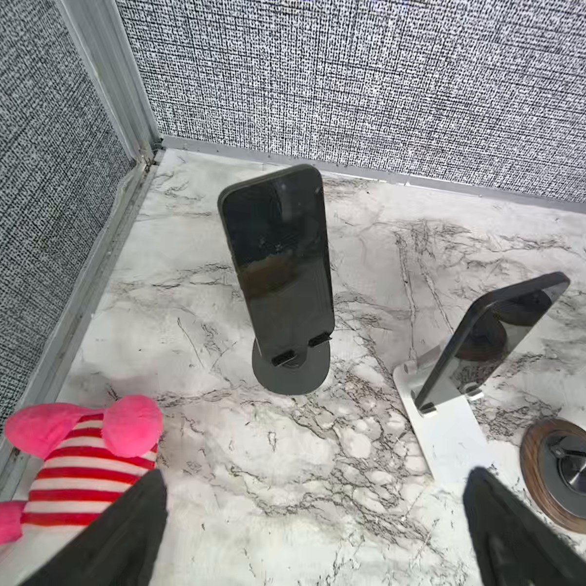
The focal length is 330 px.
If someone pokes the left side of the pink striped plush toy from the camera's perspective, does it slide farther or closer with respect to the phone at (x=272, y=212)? closer
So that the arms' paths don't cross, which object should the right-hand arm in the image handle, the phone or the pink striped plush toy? the phone
